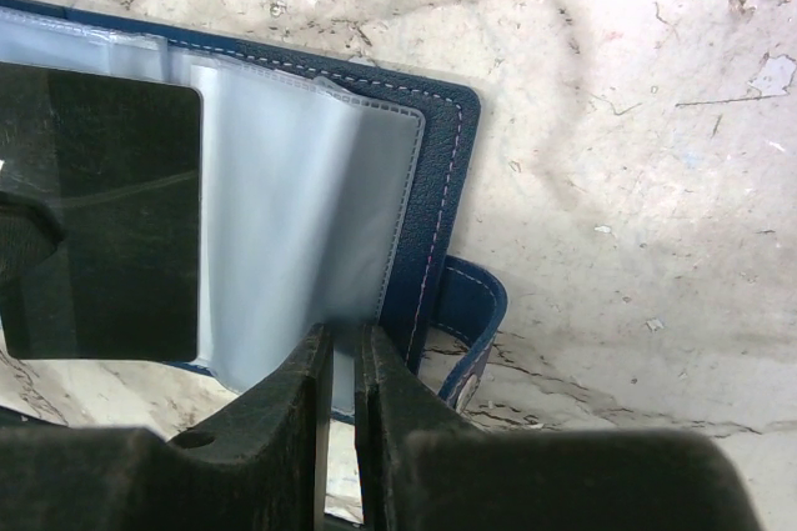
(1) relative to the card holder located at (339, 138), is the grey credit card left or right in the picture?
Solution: left
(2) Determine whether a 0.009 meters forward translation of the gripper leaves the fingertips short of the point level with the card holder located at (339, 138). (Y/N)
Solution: Y
